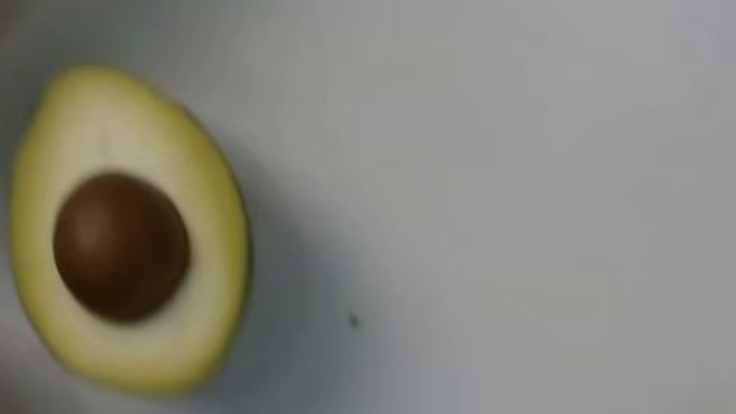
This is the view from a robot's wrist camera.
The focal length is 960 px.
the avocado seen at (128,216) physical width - 6.2cm.
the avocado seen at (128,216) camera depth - 23.4cm.
